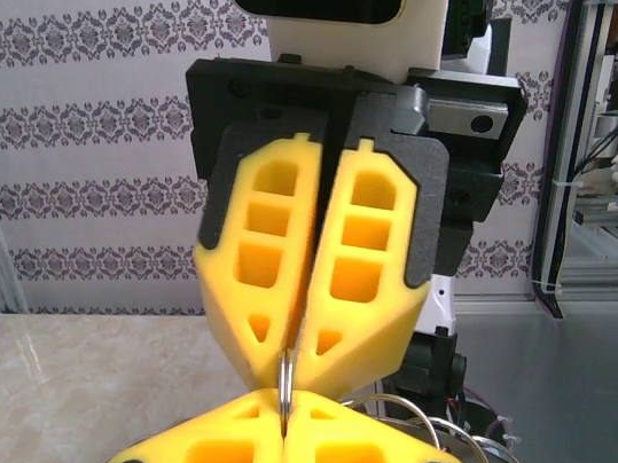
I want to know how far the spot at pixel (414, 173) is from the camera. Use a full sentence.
Along the camera's viewing axis, the spot at pixel (414, 173) is 11.4 centimetres out.
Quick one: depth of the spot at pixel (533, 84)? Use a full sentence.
From the viewpoint of this photo, the spot at pixel (533, 84) is 68.7 centimetres away.
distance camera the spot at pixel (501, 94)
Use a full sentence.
The z-distance from the camera to the spot at pixel (501, 94) is 13.6 centimetres.
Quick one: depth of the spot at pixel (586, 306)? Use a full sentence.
By my estimate, the spot at pixel (586, 306) is 77.0 centimetres from the camera.
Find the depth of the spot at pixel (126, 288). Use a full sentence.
Along the camera's viewing axis, the spot at pixel (126, 288) is 87.4 centimetres out.
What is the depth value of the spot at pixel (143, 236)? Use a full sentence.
The camera's distance to the spot at pixel (143, 236) comes out to 82.9 centimetres.
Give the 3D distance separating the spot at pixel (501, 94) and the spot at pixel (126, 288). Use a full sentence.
The straight-line distance between the spot at pixel (501, 94) and the spot at pixel (126, 288) is 86.3 centimetres.
